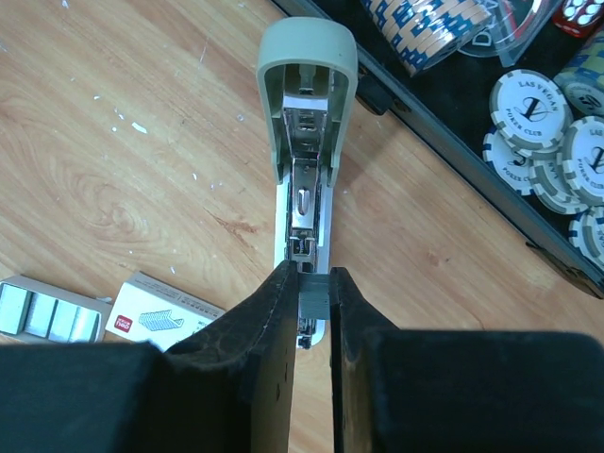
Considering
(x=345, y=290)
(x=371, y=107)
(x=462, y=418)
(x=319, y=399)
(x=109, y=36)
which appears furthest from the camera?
(x=319, y=399)

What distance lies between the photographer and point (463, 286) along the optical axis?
231mm

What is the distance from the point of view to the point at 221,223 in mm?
229

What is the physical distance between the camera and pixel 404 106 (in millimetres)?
171

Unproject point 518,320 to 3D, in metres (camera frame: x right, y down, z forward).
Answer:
(0.130, 0.056, 0.233)

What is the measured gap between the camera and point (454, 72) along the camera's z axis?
7.35 inches

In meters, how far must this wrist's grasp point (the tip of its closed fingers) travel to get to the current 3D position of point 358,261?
0.085

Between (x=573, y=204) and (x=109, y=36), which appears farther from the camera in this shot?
(x=109, y=36)

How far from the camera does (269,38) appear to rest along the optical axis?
0.108m

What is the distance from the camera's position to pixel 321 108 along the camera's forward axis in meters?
0.115

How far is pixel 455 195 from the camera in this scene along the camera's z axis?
222 mm

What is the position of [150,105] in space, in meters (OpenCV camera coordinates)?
(-0.080, -0.064, 0.220)

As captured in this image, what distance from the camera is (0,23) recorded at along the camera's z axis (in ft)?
0.707

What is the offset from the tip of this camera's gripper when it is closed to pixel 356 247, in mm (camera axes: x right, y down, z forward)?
(27, -5, 79)

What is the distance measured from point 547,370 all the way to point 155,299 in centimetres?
21.3

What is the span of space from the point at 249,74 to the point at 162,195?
0.081 m

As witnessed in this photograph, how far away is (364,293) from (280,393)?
142 mm

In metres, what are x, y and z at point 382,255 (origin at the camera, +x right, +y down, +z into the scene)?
(0.046, 0.016, 0.229)

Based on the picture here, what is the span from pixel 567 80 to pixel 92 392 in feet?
0.701

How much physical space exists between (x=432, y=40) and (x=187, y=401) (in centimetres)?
15.7

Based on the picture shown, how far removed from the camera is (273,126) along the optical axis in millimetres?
147

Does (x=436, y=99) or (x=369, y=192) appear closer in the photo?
(x=436, y=99)

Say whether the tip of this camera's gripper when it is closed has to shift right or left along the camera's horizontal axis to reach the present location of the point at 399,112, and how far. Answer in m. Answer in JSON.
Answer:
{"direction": "right", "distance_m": 0.040}

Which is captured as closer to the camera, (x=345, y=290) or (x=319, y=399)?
(x=345, y=290)

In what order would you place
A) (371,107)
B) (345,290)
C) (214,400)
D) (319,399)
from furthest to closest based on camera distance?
(319,399) > (371,107) > (345,290) > (214,400)

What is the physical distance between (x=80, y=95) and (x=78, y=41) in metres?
0.027

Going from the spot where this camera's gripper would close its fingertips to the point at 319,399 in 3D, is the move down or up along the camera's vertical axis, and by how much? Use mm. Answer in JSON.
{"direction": "down", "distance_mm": 87}
